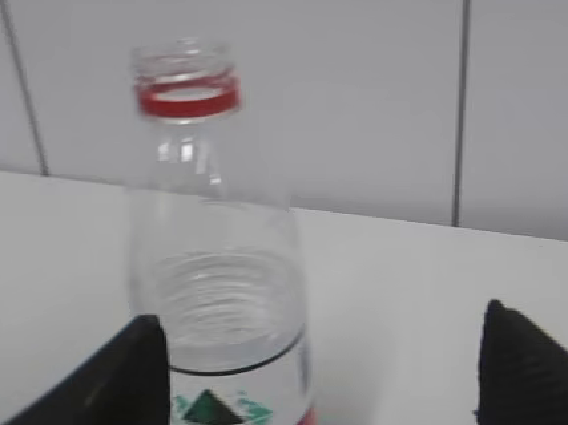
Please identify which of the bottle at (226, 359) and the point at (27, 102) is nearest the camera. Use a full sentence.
Looking at the bottle at (226, 359) and the point at (27, 102), the camera sits closer to the bottle at (226, 359).
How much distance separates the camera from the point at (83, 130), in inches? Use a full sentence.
In camera coordinates, the point at (83, 130) has a depth of 25 in.
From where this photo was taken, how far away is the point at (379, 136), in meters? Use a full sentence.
Measured from the camera, the point at (379, 136) is 0.54 m away.
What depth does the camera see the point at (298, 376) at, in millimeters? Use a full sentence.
In camera coordinates, the point at (298, 376) has a depth of 235 mm.
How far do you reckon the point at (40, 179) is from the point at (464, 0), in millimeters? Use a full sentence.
Measured in 3D, the distance from the point at (40, 179) to the point at (464, 0) is 447 mm.
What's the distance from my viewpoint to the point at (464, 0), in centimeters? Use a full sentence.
The point at (464, 0) has a depth from the camera of 47 cm.
